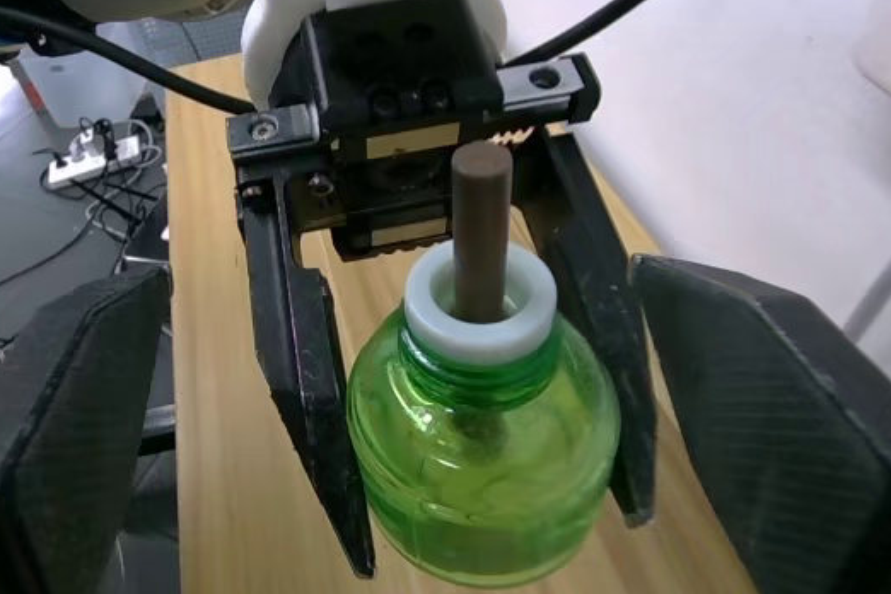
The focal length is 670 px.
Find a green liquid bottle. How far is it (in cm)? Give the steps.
Location: (485, 425)
Edges: (356, 448), (608, 379)
Size in pixels = sqrt((608 - 356)^2 + (448 - 379)^2) = 261 px
True size: about 4.1 cm
Distance from the camera = focal length * true size / size in pixels = 670 * 4.1 / 261 = 10.5 cm
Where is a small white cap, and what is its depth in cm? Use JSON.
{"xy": [500, 342], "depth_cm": 8.6}
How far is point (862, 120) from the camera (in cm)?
26.8
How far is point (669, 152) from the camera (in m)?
0.414
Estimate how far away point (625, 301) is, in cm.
12.3
